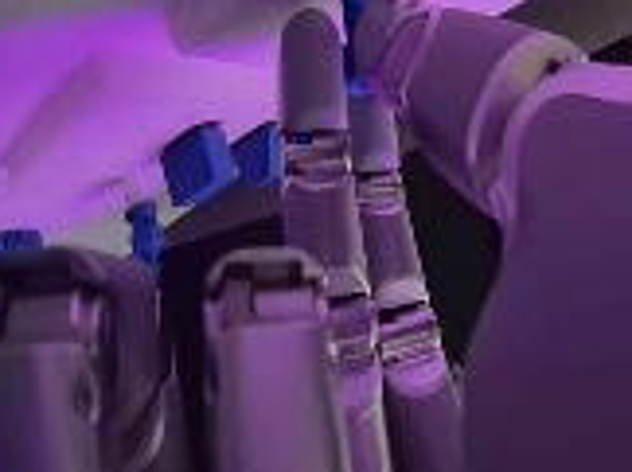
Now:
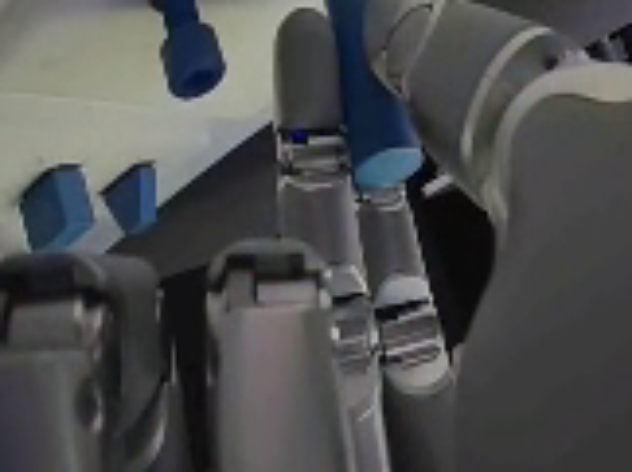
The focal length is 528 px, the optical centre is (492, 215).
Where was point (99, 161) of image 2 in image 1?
[237, 120]
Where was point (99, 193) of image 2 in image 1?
[230, 148]
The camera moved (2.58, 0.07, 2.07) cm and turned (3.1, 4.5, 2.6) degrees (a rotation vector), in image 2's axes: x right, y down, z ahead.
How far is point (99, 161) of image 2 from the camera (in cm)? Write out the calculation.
In image 1: (237, 120)
Lens distortion: too large to triangulate
Depth ≈ 14.9 cm
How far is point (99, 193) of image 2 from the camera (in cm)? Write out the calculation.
In image 1: (230, 148)
Lens distortion: too large to triangulate
Depth ≈ 16.8 cm
